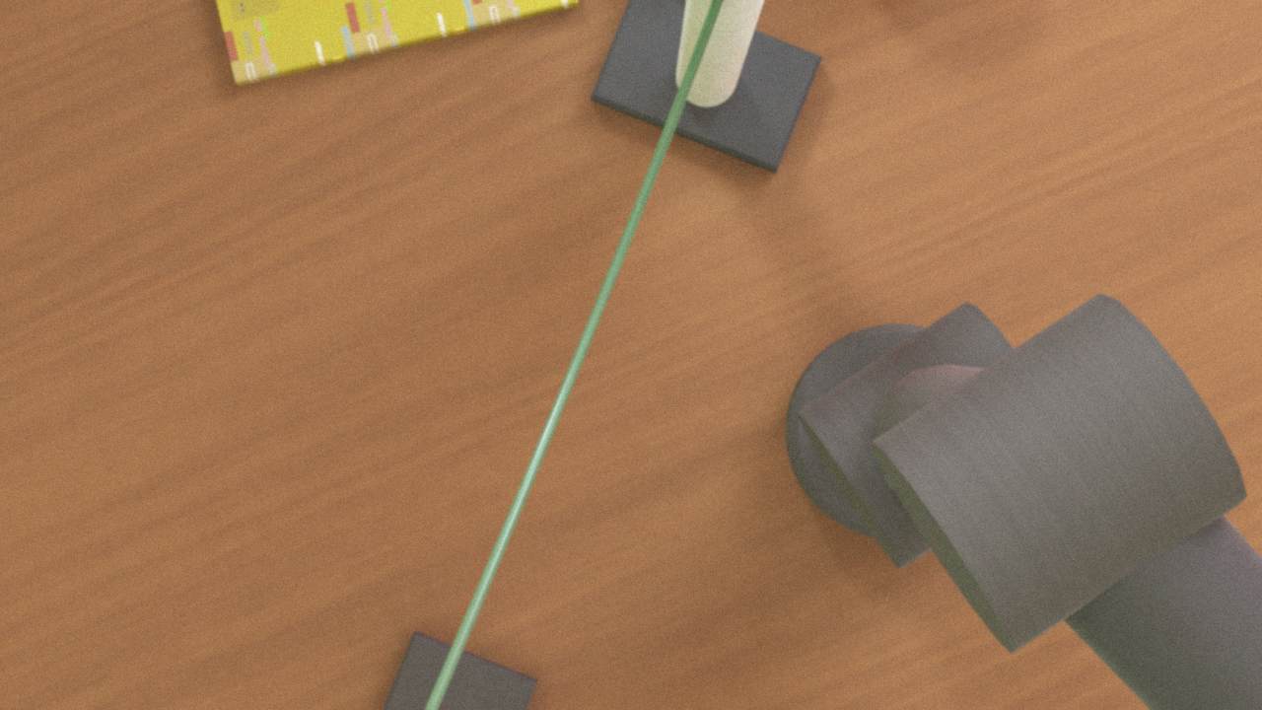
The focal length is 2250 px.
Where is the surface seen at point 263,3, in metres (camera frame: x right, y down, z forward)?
(-0.178, -0.170, 1.088)

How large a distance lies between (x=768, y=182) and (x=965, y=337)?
0.694ft

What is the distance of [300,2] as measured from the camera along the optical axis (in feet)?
3.57

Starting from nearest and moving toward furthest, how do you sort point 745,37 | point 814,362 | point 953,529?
point 953,529, point 745,37, point 814,362

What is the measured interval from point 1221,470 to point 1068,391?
0.167 feet

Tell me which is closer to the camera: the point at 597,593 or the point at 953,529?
the point at 953,529

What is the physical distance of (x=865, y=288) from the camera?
1096 millimetres

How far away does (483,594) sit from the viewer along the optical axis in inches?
30.88

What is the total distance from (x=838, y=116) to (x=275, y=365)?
0.30m

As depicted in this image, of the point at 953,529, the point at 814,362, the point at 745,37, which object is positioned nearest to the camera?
the point at 953,529

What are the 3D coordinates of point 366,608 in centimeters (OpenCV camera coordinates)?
(-12.9, 12.3, 109.2)

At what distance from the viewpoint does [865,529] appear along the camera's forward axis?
41.69 inches

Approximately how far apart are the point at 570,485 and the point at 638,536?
41 mm

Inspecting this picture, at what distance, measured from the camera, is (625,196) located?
1096mm

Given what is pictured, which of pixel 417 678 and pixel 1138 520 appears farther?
pixel 417 678

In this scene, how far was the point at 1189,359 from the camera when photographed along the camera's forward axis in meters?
1.09

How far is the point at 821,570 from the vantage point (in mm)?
1092

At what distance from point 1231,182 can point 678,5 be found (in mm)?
284

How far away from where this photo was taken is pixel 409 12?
42.84 inches

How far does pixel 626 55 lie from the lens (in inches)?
42.64

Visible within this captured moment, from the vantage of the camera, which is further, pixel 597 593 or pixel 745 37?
pixel 597 593

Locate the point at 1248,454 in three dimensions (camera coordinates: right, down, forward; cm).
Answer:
(30.1, 4.8, 109.4)

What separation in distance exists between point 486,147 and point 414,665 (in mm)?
253
